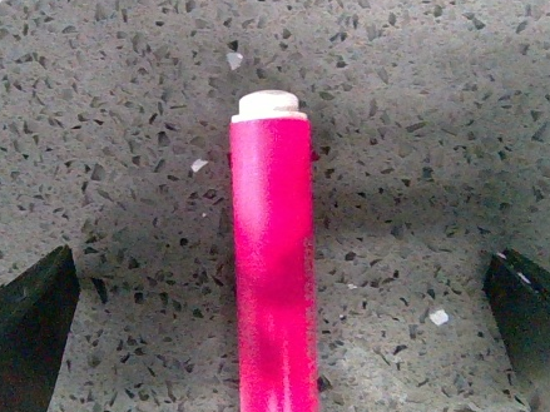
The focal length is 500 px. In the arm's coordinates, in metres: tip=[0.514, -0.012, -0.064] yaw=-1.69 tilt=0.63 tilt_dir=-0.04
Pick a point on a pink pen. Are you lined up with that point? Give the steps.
Pink pen: pixel (271, 133)
Going straight down, the gripper lands at: (272, 263)
Gap right in the picture: about -0.001 m
Gap up in the picture: about 0.024 m
Picture right, in the arm's axes = (cos(yaw), sin(yaw)) = (cos(-1.69), sin(-1.69)) = (-0.119, -0.993)
Picture up, in the arm's axes = (-sin(yaw), cos(yaw)) = (0.993, -0.119)
Move = gap right * picture right + gap up * picture up = -0.001 * (-0.119, -0.993) + 0.024 * (0.993, -0.119) = (0.024, -0.002) m
Goal = tip + move = (0.514, -0.012) + (0.024, -0.002) = (0.538, -0.014) m
Distance to move = sqrt(0.024^2 + (-0.002)^2) = 0.024 m
Lined up (within 0.02 m)? 0.024 >= 0.02, so no
